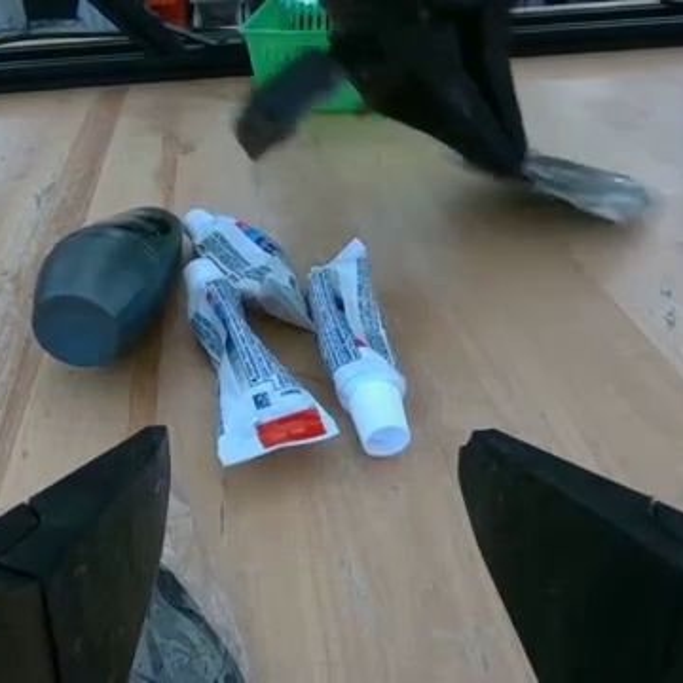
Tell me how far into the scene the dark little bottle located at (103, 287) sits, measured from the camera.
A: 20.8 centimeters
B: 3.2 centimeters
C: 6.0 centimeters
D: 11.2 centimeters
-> A: 20.8 centimeters
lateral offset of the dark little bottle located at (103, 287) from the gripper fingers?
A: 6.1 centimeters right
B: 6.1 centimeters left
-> B: 6.1 centimeters left
